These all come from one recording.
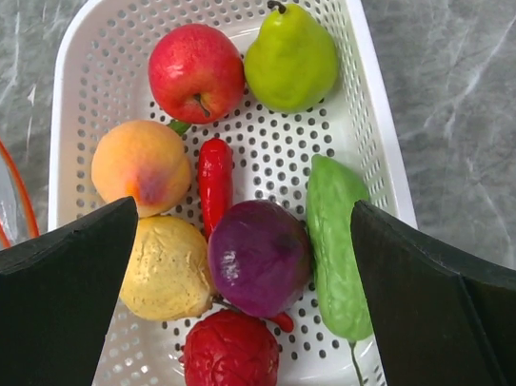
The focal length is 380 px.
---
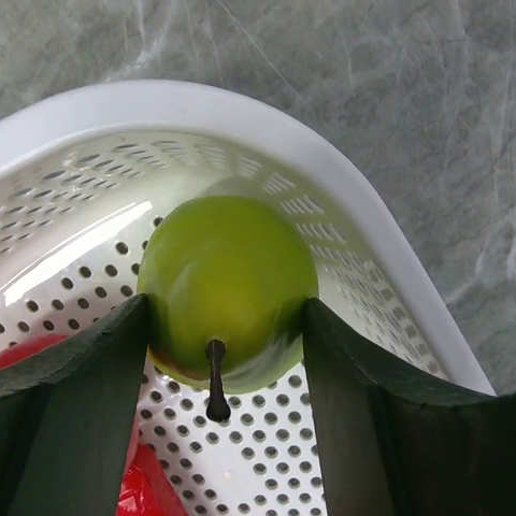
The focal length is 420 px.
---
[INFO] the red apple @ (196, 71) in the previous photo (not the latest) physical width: 75 millimetres
